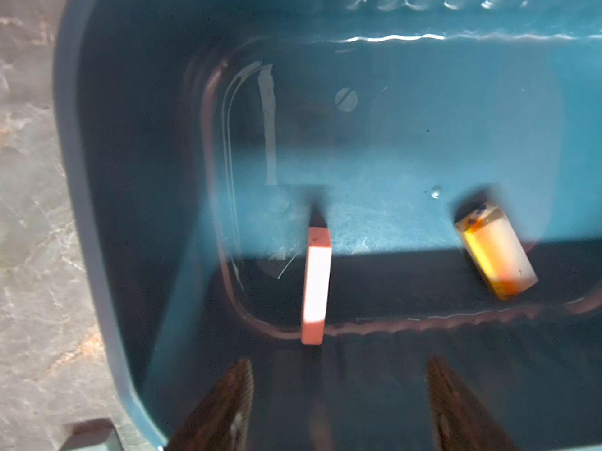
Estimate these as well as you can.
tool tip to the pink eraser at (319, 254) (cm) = 4.5
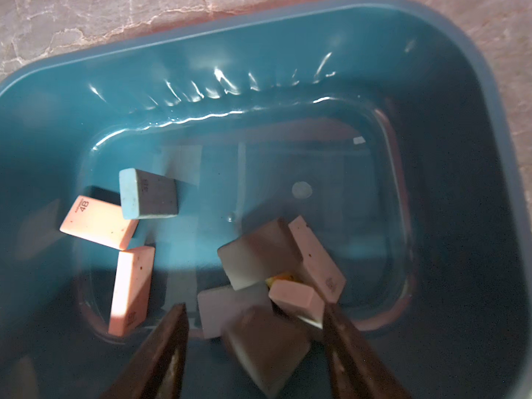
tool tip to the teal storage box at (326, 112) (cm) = 12.3
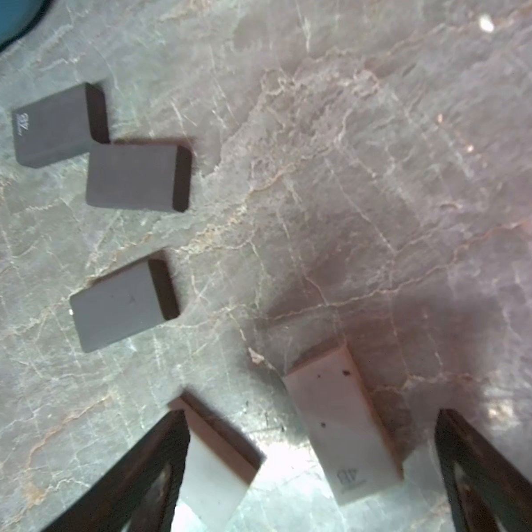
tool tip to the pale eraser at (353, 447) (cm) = 1.9
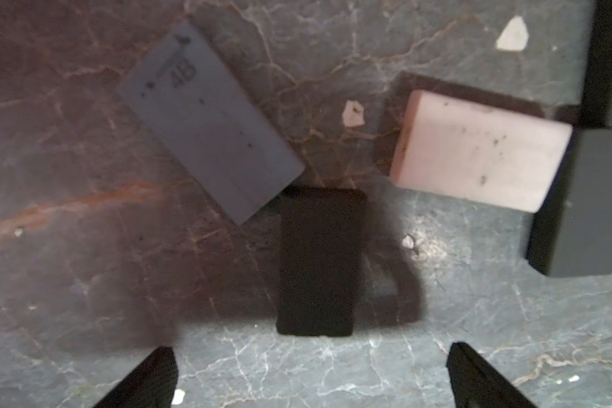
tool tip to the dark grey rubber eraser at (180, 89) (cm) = 8.3
